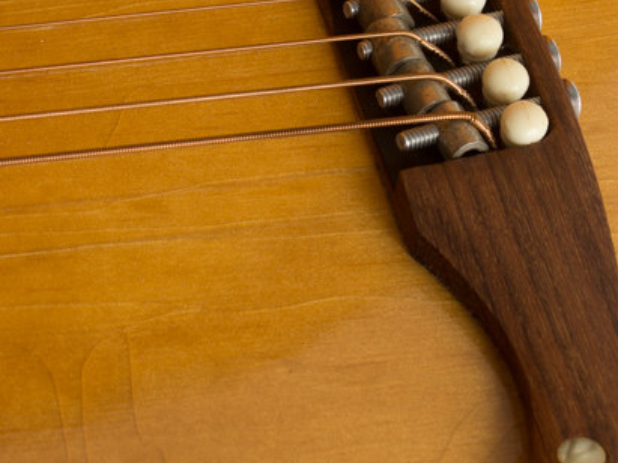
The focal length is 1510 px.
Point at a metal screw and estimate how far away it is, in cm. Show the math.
Position in the image: (453, 75)
Opposite edges: (378, 98), (486, 65)
Size in the image = sqrt((486 - 378)^2 + (98 - 65)^2) = 113 px
Actual size: about 2.7 cm
Distance from the camera = focal length * actual size / size in the image = 1510 * 2.7 / 113 = 36.1 cm
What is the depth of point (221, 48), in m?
0.369
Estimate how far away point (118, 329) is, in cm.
32.9
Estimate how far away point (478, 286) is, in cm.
33.1
